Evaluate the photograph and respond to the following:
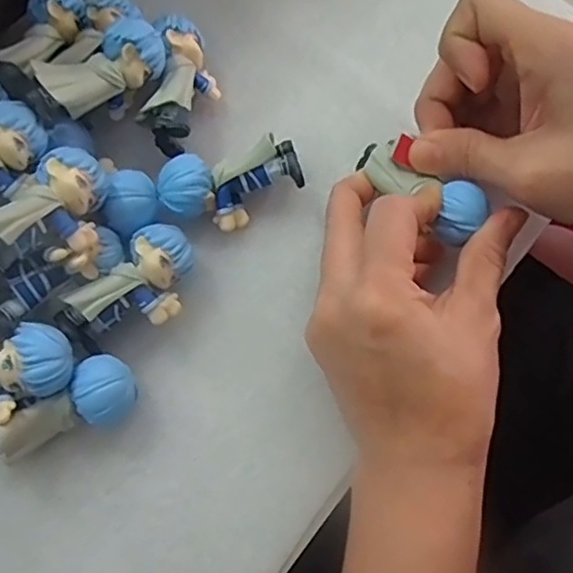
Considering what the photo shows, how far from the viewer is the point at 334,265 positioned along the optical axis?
0.248m

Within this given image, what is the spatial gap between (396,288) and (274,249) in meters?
0.085

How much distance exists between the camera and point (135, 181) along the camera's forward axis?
277 millimetres

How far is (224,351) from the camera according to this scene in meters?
0.281

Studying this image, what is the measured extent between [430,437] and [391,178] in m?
0.112

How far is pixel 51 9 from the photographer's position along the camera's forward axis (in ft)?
0.960

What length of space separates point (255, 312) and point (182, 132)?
0.086 metres

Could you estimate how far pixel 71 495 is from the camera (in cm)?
26.5

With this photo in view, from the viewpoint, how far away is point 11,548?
0.258 m

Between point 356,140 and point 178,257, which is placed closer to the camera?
point 178,257

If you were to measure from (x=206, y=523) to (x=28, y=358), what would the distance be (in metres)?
0.098

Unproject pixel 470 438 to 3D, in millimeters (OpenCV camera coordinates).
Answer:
(66, 54, 229)

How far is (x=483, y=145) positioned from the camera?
0.830ft

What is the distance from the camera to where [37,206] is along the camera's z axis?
0.240 m

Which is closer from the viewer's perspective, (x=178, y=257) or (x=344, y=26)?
(x=178, y=257)

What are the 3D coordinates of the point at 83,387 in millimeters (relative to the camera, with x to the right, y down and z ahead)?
(-79, 40, 250)

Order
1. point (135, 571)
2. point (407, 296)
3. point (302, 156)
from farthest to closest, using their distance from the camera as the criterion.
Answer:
point (302, 156)
point (135, 571)
point (407, 296)

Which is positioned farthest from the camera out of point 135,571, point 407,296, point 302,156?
point 302,156

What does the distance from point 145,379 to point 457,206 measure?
0.494 ft

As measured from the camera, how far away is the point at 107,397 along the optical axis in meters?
0.250

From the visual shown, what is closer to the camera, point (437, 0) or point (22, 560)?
point (22, 560)

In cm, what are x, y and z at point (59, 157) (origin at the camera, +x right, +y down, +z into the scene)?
(-8.9, -5.1, 25.1)

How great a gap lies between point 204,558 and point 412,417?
10.5 centimetres
